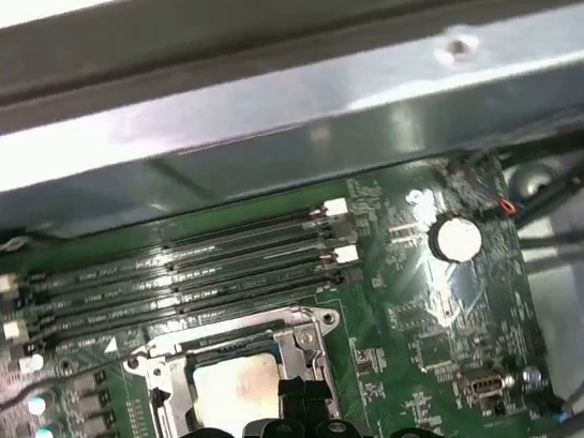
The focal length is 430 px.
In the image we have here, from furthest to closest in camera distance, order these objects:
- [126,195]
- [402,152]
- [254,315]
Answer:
1. [254,315]
2. [402,152]
3. [126,195]

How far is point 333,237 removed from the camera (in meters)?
0.190

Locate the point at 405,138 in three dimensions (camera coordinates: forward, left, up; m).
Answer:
(0.145, -0.038, 0.027)

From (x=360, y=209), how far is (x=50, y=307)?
0.153 m

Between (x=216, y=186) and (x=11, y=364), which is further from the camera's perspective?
(x=11, y=364)

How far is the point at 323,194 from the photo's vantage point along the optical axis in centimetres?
20.1

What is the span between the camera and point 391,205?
0.669ft

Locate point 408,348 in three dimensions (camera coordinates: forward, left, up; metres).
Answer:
(0.201, -0.056, -0.062)

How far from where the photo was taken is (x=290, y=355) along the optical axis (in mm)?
192

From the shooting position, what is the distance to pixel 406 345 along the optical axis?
20.1 centimetres

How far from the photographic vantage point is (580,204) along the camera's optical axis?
0.224 m

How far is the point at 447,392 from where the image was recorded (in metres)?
0.201

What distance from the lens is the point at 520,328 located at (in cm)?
20.3

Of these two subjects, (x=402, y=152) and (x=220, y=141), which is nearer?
(x=220, y=141)

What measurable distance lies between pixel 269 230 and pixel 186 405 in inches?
3.51

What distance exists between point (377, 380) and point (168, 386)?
99 mm

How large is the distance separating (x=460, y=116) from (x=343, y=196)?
78mm

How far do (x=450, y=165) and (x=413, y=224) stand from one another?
0.033m

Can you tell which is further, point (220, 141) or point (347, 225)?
point (347, 225)

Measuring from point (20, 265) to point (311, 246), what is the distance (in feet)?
0.456

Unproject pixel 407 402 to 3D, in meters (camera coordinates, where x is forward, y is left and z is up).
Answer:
(0.200, -0.055, -0.088)

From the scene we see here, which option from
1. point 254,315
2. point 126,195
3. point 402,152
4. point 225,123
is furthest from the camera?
point 254,315

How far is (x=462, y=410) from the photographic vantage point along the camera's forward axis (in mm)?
201
